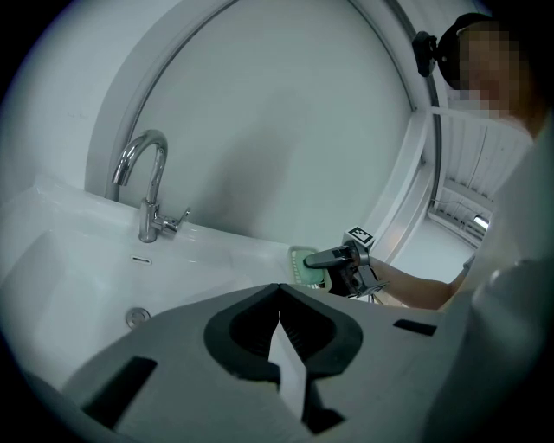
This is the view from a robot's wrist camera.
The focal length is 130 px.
Input: Out of the surface at [299, 110] and the surface at [240, 275], which is closer in?
Output: The surface at [240, 275].
Input: What's the spatial distance between the surface at [203, 242] and the surface at [290, 113]?
Output: 59.4cm.
Input: does the surface at [231, 217] exceed 32cm in distance from the camera
Write 1 for yes and 0 for no.
Output: 1
Input: camera to the surface at [203, 242] distance pls
Output: 37.9cm.
Input: Which is farther away in this picture, the surface at [239, 143] or the surface at [236, 282]?
Output: The surface at [239, 143].
Input: Depth to the surface at [290, 113], please.
Output: 45.2cm.
